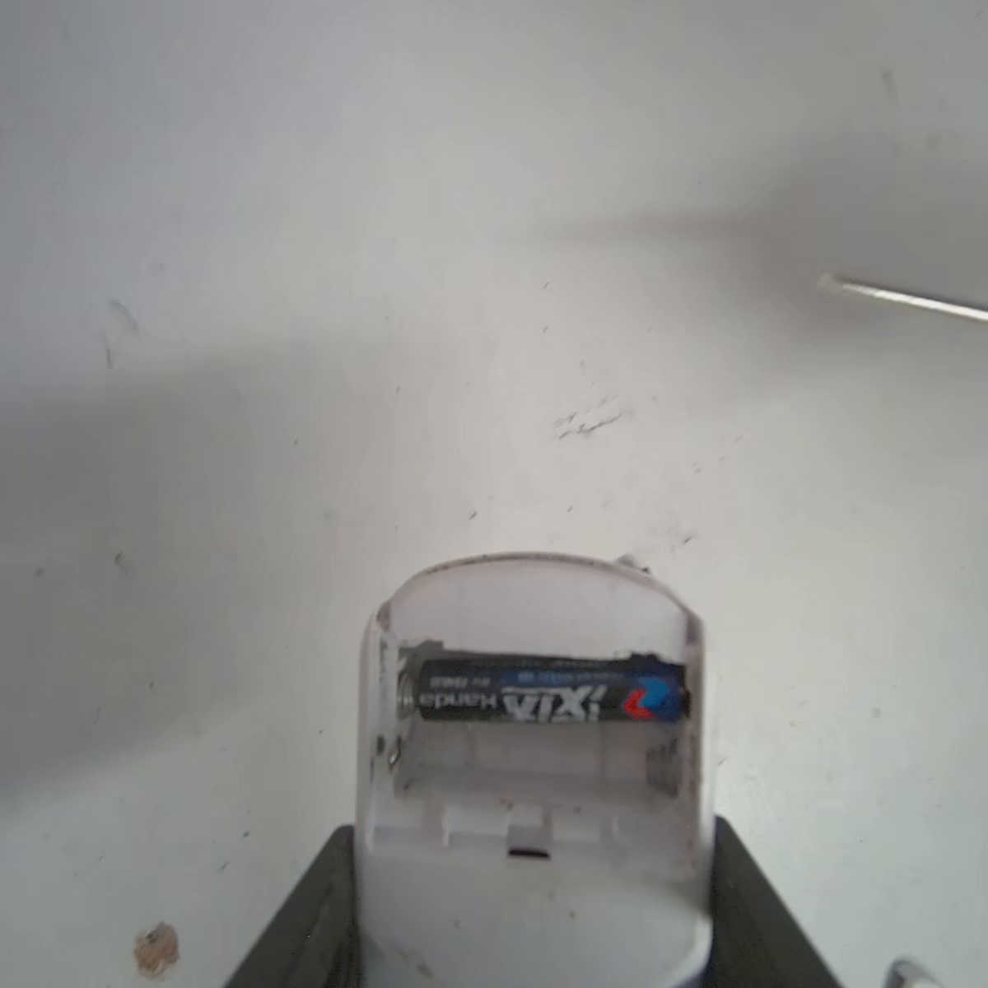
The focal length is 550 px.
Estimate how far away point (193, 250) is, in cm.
17.2
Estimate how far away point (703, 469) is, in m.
0.24
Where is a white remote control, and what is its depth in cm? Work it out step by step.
Location: (531, 906)
Opposite edges: (356, 769), (703, 769)
Apparent size = 703 - 356 = 347 px
True size ≈ 5.0 cm
Distance = focal length × true size / apparent size = 550 × 5.0 / 347 = 7.9 cm
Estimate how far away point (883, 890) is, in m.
0.25
